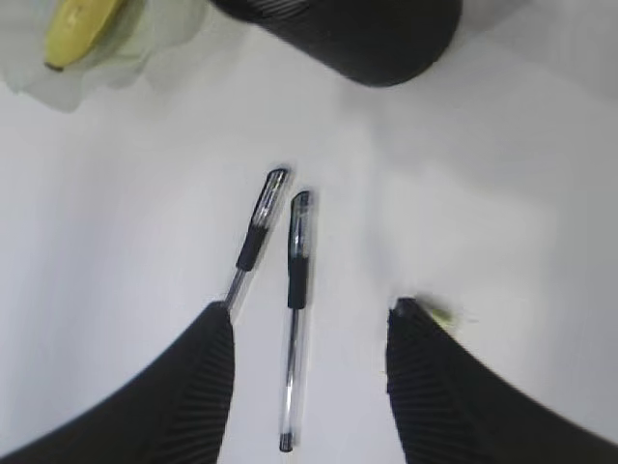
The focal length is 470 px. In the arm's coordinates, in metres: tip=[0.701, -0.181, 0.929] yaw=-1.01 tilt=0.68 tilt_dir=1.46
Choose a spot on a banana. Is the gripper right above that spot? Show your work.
Banana: at (80, 21)
Spot straight below the gripper: (448, 257)
Error right in the image ≈ -0.247 m
Error up in the image ≈ 0.154 m
Image right, in the arm's axes = (cos(yaw), sin(yaw)) = (cos(-1.01), sin(-1.01)) = (0.532, -0.847)
Image up, in the arm's axes = (-sin(yaw), cos(yaw)) = (0.847, 0.532)
Move = error right × image right + error up × image up = -0.247 × (0.532, -0.847) + 0.154 × (0.847, 0.532) = (-0.001, 0.291) m
New position = tip + move = (0.701, -0.181) + (-0.001, 0.291) = (0.700, 0.110) m
Length of the move = √((-0.001)² + 0.291²) = 0.291 m
Lined up (within 0.02 m)? 0.291 ≥ 0.02, so no
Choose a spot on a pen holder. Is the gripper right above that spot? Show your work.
Pen holder: at (380, 43)
Spot straight below the gripper: (448, 257)
Error right in the image ≈ -0.016 m
Error up in the image ≈ 0.095 m
Image right, in the arm's axes = (cos(yaw), sin(yaw)) = (cos(-1.01), sin(-1.01)) = (0.532, -0.847)
Image up, in the arm's axes = (-sin(yaw), cos(yaw)) = (0.847, 0.532)
Move = error right × image right + error up × image up = -0.016 × (0.532, -0.847) + 0.095 × (0.847, 0.532) = (0.072, 0.064) m
New position = tip + move = (0.701, -0.181) + (0.072, 0.064) = (0.773, -0.117) m
Length of the move = √(0.072² + 0.064²) = 0.096 m
Lined up (within 0.02 m)? 0.096 ≥ 0.02, so no
